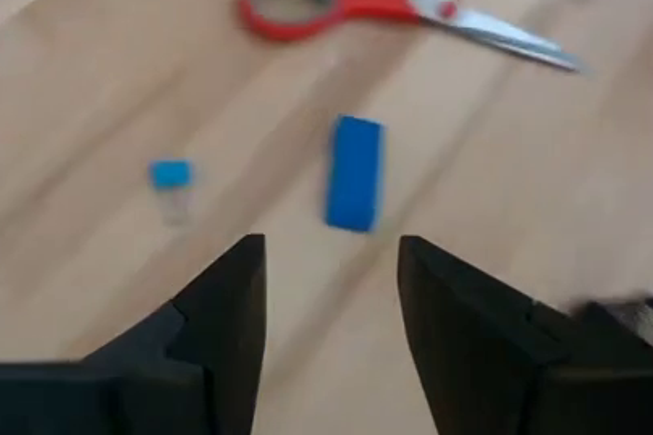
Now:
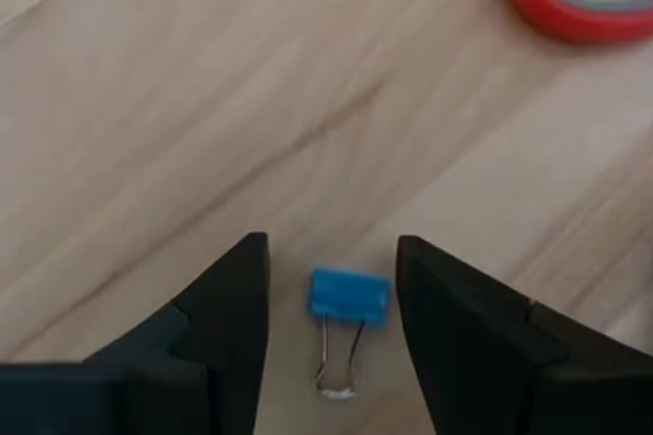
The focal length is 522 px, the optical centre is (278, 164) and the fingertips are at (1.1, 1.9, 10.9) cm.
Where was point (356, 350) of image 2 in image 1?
[181, 203]
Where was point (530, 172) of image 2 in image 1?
[262, 106]
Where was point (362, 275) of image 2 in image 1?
[176, 161]
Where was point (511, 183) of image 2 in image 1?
[253, 113]
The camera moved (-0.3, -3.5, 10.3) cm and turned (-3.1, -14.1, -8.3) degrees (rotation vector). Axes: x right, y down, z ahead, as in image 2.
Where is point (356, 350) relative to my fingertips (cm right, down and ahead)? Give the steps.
Same point in image 1: (181, 203)
Lens distortion: small
Without the rotation = (181, 203) rotated by (3.1, 14.1, 8.3) degrees = (308, 169)
Disparity in y = 169 − 350 = -181 px
Pixels from centre = 169 − 164 = 5 px
Depth = (focal length × move down − pixels from centre × move ahead) ÷ disparity = (522 × (-3.5) − 5 × 10.3) ÷ (-181) = (-1827 − 51.5) ÷ (-181) = -1878.5 ÷ (-181) = 10.4 cm
Right of the camera = (x − centre x) × depth ÷ focal length = (356 − 278) × 10.4 ÷ 522 = 1.6 cm
Down from the camera = (y − centre y) × depth ÷ focal length = (350 − 164) × 10.4 ÷ 522 = 3.7 cm
Offset = (right, down, depth) − fingertips = (1.6, 3.7, 10.4) − (1.1, 1.9, 10.9) = (0.5, 1.8, -0.5) cm
Between the fingers? maybe
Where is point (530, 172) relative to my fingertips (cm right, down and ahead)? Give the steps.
Same point in image 1: (262, 106)
Lens distortion: small
Without the rotation = (262, 106) rotated by (3.1, 14.1, 8.3) degrees = (403, 83)
Disparity in x = 403 − 530 = -127 px
Pixels from centre = 403 − 278 = 125 px
Depth = (focal length × move right − pixels from centre × move ahead) ÷ disparity = (522 × (-0.3) − 125 × 10.3) ÷ (-127) = (-156.6 − 1287.5) ÷ (-127) = -1444.1 ÷ (-127) = 11.4 cm
Right of the camera = (x − centre x) × depth ÷ focal length = (530 − 278) × 11.4 ÷ 522 = 5.5 cm
Down from the camera = (y − centre y) × depth ÷ focal length = (172 − 164) × 11.4 ÷ 522 = 0.2 cm
Offset = (right, down, depth) − fingertips = (5.5, 0.2, 11.4) − (1.1, 1.9, 10.9) = (4.4, -1.7, 0.5) cm
Between the fingers? maybe
